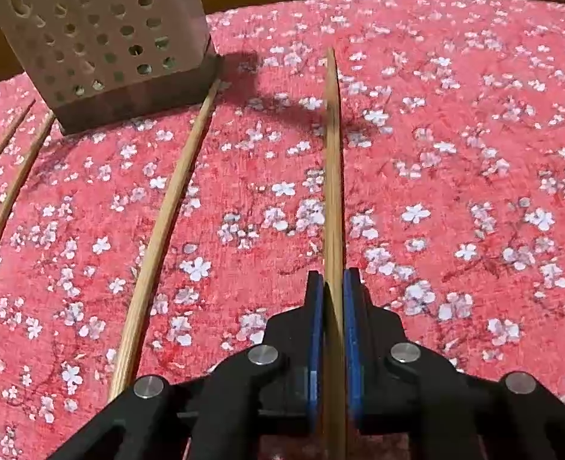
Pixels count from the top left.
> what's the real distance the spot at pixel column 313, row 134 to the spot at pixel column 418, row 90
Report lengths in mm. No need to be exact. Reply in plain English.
The distance is about 70 mm.
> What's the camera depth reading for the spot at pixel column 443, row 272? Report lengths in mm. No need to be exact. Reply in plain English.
It's about 129 mm away.
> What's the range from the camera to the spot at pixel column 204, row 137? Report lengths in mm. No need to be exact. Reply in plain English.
The depth is 202 mm.
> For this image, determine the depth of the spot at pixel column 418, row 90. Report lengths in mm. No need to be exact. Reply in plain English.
Looks like 193 mm.
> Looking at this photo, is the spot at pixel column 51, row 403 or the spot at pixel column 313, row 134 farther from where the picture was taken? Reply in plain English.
The spot at pixel column 313, row 134 sits farther back.
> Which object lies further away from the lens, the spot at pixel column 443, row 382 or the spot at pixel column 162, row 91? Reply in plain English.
The spot at pixel column 162, row 91, I'd say.
